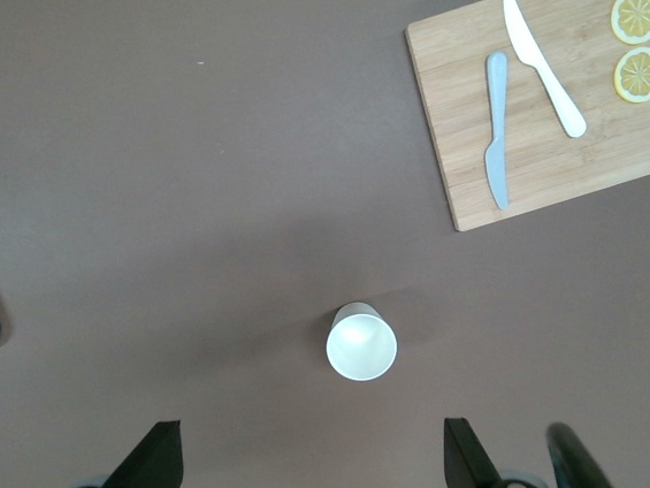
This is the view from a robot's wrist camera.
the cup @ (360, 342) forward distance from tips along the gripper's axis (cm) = 37.6
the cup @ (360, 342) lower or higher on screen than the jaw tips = higher
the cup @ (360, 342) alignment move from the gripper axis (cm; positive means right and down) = 3.7, 8.0
